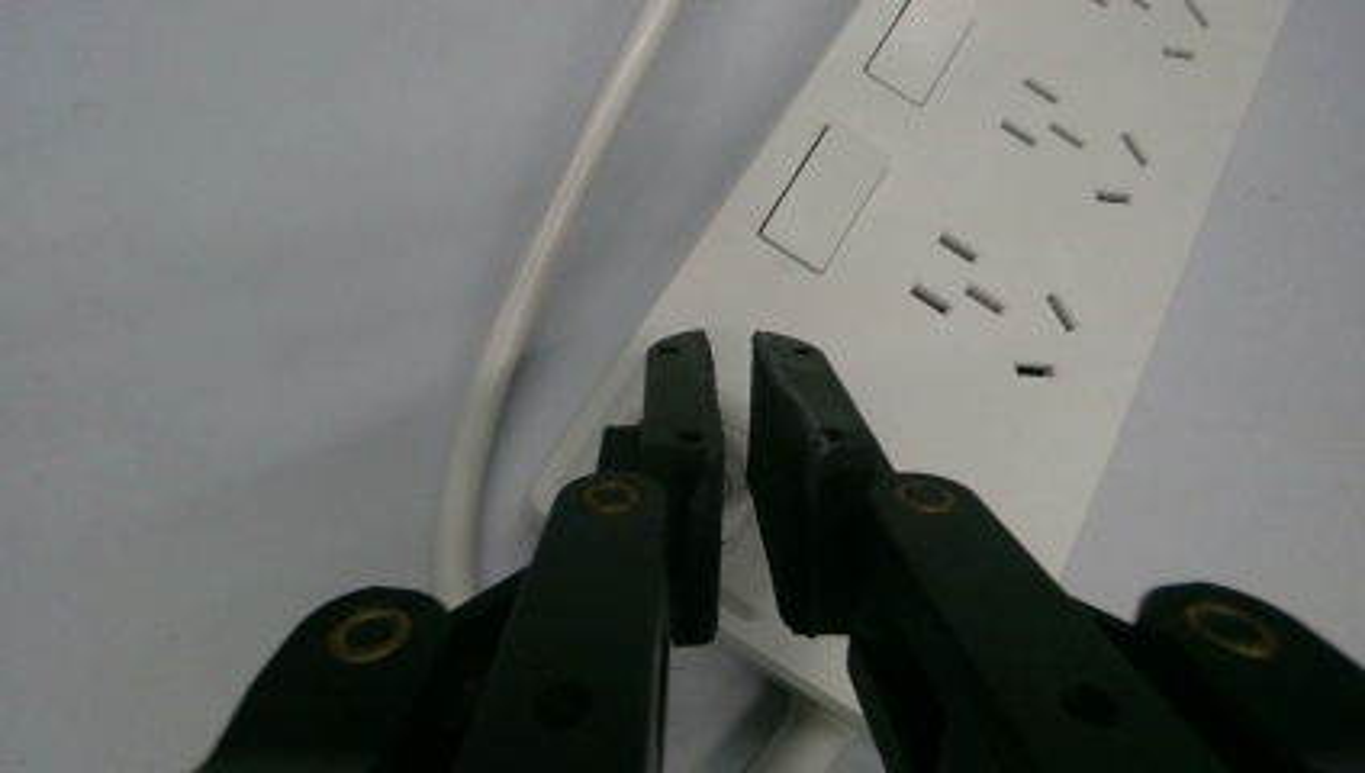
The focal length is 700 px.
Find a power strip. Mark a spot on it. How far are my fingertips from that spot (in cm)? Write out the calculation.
Where the fingertips would meet: at (745, 399), depth ~ 11.2 cm
Power strip: at (954, 230), depth ~ 13.3 cm
Ahead = object depth - fingertip depth = 13.3 - 11.2 = 2.1 cm
Right of the fingertips ~ 4.2 cm
Down from the fingertips ~ -3.2 cm
Total distance = sqrt(ahead**2 + right**2 + down**2) = sqrt(2.1**2 + 4.2**2 + (-3.2)**2) = 5.7 cm
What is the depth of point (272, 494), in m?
0.126
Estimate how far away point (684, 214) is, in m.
0.153
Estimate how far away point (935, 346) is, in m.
0.126
